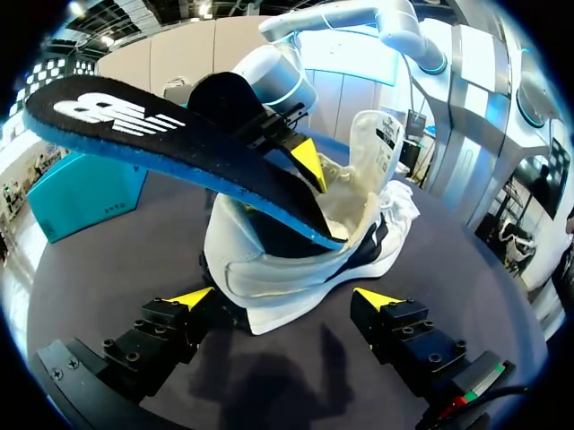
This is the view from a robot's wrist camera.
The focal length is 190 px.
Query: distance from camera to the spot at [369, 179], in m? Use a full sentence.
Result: The spot at [369, 179] appears at a camera distance of 0.174 m.
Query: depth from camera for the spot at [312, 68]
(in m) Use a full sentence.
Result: The spot at [312, 68] is at a depth of 1.419 m.
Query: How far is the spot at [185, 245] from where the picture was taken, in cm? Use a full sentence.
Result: In this image, the depth of the spot at [185, 245] is roughly 22.7 cm.
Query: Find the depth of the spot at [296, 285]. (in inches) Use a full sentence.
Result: The spot at [296, 285] appears at a camera distance of 5.2 in.
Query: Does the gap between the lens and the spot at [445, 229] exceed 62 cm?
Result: nope
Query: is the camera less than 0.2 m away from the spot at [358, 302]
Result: yep
